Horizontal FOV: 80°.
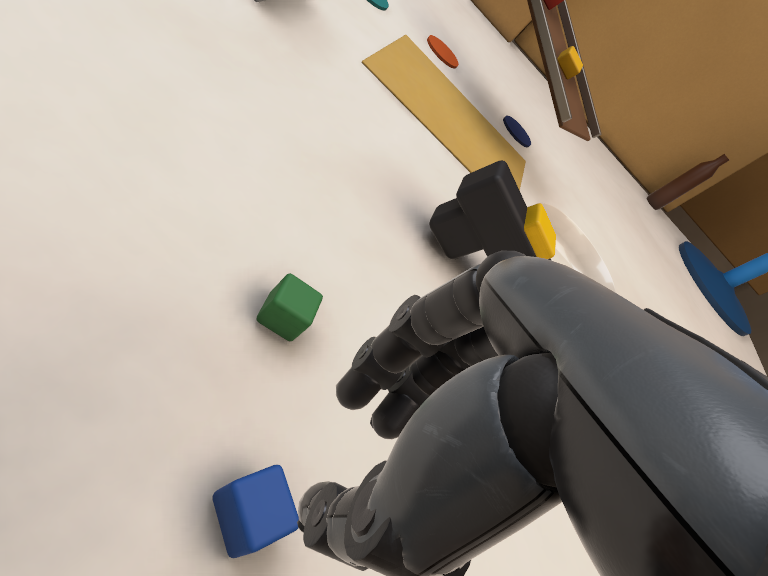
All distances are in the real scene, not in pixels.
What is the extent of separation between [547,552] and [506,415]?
420 millimetres

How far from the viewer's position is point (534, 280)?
10.7 centimetres

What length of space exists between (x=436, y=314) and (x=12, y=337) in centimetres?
23.8

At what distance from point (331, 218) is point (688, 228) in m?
3.321

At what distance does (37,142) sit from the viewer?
31.2 centimetres

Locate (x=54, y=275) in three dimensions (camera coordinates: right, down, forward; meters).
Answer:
(-0.198, -0.007, 0.277)

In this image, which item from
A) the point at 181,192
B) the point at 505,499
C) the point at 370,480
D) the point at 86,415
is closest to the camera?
the point at 505,499

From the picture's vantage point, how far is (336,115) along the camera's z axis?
57.2 centimetres

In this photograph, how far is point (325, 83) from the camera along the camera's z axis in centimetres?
59.5

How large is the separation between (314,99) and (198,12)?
0.488ft

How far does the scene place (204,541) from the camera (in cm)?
25.6

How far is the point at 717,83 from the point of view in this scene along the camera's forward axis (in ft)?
4.563

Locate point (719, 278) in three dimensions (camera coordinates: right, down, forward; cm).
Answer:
(104.3, -3.0, 143.3)

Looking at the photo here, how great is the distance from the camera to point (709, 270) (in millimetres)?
1436

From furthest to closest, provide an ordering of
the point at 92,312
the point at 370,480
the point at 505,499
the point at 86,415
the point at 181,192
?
the point at 181,192 → the point at 92,312 → the point at 86,415 → the point at 370,480 → the point at 505,499

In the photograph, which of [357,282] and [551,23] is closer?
[357,282]

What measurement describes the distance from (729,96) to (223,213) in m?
1.645

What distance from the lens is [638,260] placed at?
110.8cm

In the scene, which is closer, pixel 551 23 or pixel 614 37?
pixel 551 23

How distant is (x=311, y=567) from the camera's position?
0.934 feet

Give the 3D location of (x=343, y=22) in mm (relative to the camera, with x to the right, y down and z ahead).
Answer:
(-64, -419, 727)

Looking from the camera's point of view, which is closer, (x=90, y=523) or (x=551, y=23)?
(x=90, y=523)

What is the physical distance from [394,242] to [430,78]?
463 mm
